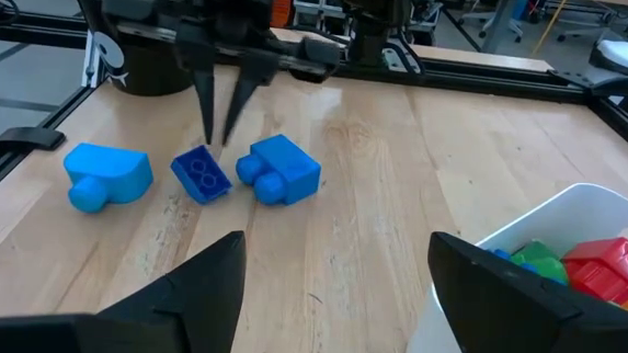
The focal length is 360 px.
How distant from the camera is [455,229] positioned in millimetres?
332

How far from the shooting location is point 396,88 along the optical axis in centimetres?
54.7

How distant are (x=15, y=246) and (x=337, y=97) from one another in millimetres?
390

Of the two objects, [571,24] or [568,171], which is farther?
[571,24]

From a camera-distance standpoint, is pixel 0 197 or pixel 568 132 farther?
pixel 568 132

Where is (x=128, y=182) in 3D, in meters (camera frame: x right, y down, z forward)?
(-0.157, 0.005, 0.297)

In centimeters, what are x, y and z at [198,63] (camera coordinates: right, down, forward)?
(-8.7, -8.6, 26.9)

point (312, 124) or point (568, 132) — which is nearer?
point (312, 124)

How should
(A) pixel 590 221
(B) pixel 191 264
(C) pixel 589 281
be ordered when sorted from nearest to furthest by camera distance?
(B) pixel 191 264 → (C) pixel 589 281 → (A) pixel 590 221

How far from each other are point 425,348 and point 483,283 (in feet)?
0.467

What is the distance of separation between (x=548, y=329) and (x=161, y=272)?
257 mm

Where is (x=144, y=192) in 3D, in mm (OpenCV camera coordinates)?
(-153, 14, 317)

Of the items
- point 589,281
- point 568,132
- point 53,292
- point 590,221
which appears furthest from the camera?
point 568,132

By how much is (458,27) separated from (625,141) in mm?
3117

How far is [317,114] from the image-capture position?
461 millimetres

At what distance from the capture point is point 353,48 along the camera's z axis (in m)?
0.540

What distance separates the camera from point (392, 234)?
1.046 ft

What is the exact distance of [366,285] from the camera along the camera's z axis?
0.274 meters

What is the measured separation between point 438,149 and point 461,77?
19.6 centimetres

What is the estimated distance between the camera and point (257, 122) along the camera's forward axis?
0.431 metres

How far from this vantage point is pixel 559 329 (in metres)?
0.059

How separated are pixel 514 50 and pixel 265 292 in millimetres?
3463

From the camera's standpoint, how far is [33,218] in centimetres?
28.4
